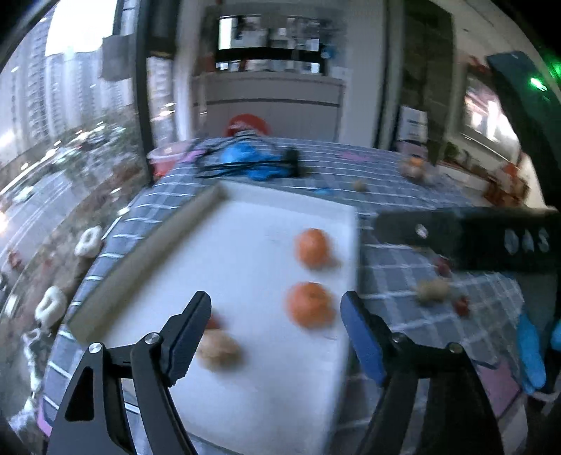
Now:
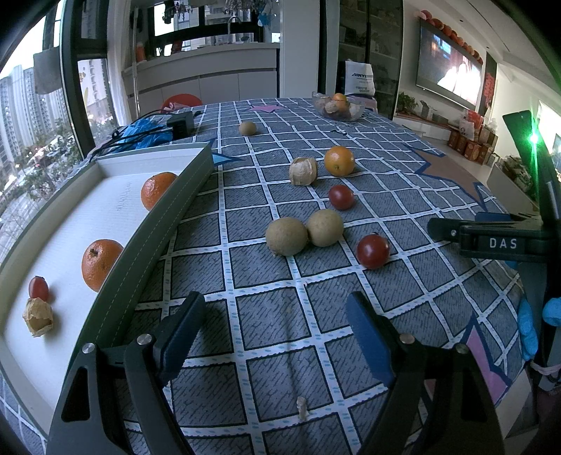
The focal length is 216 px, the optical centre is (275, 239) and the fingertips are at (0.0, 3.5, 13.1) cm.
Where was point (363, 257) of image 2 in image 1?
[457, 308]
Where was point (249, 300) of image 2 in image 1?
[414, 331]
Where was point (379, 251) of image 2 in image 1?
[464, 304]
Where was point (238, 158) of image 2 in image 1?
[363, 216]
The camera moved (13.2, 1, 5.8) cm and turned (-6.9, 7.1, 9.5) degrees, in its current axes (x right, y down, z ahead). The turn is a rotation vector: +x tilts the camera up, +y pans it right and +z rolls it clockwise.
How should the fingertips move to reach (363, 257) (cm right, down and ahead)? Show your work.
In image 1: (457, 308)
Lens distortion: too large to triangulate
Estimated depth ≈ 13.1 cm
Right of the camera ≈ 5.6 cm
Down from the camera ≈ 1.2 cm
From the fingertips = (right, down, depth) − fingertips = (5.6, 1.2, 13.1) − (0.0, 3.5, 13.1) = (5.6, -2.3, 0.0) cm
Between the fingers? no
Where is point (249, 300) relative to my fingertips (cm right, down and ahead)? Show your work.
In image 1: (414, 331)
Lens distortion: too large to triangulate
Estimated depth ≈ 12.2 cm
Right of the camera ≈ -1.5 cm
Down from the camera ≈ 3.6 cm
From the fingertips = (right, down, depth) − fingertips = (-1.5, 3.6, 12.2) − (0.0, 3.5, 13.1) = (-1.5, 0.1, -0.9) cm
Between the fingers? yes
